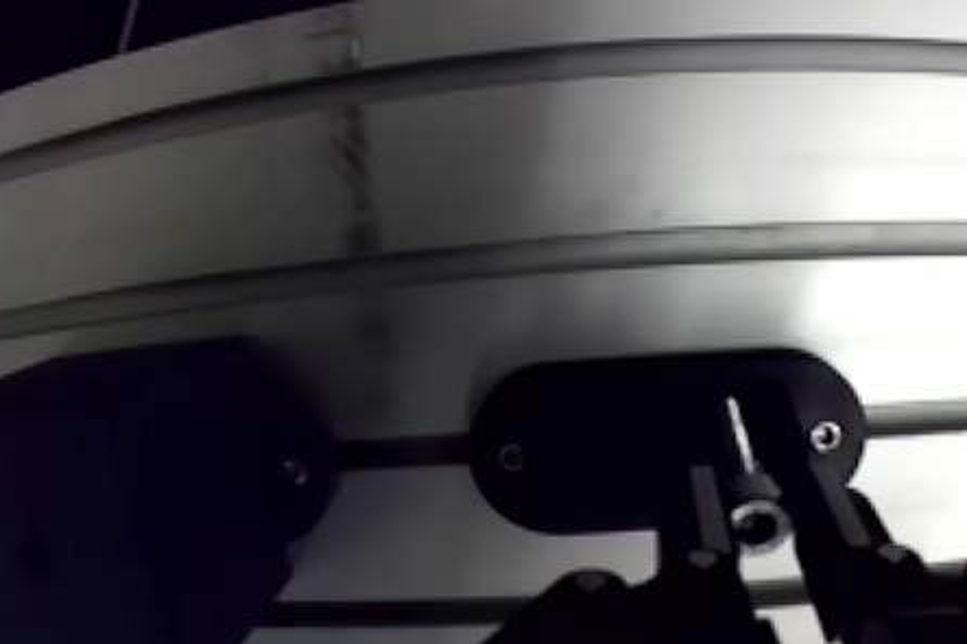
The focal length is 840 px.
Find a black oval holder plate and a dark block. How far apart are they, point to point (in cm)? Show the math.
Black oval holder plate: pixel (594, 428), depth ≈ 21.4 cm
Dark block: pixel (127, 468), depth ≈ 15.5 cm
Offset in the image plane ≈ 9.8 cm
Depth offset = 21.4 - 15.5 = 5.9 cm
Straight-line distance = √(offset in the image plane² + depth offset²) = √(9.8² + 5.9²) = 11.4 cm
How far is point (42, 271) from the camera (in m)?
0.211
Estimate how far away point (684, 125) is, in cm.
20.3
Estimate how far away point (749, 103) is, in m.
0.201
